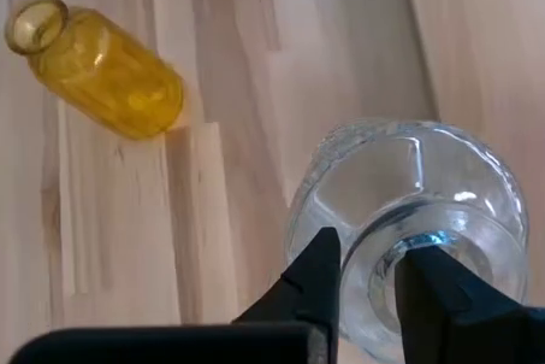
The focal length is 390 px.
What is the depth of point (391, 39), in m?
0.301
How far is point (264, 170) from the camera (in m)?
0.291
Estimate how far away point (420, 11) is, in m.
0.257
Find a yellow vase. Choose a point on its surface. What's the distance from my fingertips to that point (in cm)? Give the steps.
Where the fingertips would meet: pixel (364, 243), depth ≈ 10.9 cm
Yellow vase: pixel (90, 62), depth ≈ 21.9 cm
Forward = object depth - fingertip depth = 21.9 - 10.9 = 11.0 cm
Right of the fingertips ≈ -14.4 cm
Down from the fingertips ≈ -8.3 cm
Straight-line distance = √(forward² + right² + down²) = √(11.0² + (-14.4)² + (-8.3)²) = 19.9 cm
